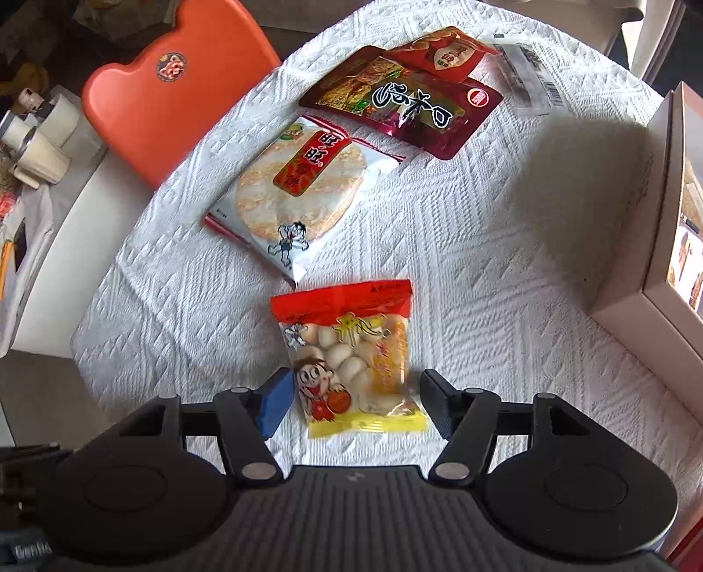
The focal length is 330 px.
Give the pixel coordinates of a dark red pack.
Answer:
(404, 105)

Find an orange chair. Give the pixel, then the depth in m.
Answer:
(171, 88), 0.392 m

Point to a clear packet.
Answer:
(531, 75)

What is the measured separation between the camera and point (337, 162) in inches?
6.97

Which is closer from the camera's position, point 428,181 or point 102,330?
point 428,181

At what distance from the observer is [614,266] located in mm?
144

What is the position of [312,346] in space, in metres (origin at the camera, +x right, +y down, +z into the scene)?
(-0.019, 0.021, 0.137)

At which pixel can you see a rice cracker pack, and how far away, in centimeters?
(298, 189), 17.8 centimeters

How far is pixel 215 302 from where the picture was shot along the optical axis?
191 mm

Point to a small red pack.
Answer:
[443, 52]

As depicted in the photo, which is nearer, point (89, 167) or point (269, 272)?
point (269, 272)

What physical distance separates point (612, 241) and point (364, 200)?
160 millimetres

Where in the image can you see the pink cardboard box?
(658, 211)

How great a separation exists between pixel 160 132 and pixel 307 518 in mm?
590

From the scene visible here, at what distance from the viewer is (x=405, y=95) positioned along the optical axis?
0.595 ft

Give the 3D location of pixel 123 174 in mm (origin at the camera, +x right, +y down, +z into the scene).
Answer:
(-473, -249, 506)

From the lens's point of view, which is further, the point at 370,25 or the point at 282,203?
the point at 370,25

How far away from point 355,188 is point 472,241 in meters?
0.07

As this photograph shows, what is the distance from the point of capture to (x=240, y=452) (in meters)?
0.06

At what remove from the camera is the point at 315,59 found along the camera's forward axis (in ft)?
0.76

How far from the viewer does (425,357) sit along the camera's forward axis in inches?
6.44

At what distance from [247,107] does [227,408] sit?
9.64 inches

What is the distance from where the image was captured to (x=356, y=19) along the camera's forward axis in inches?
9.47
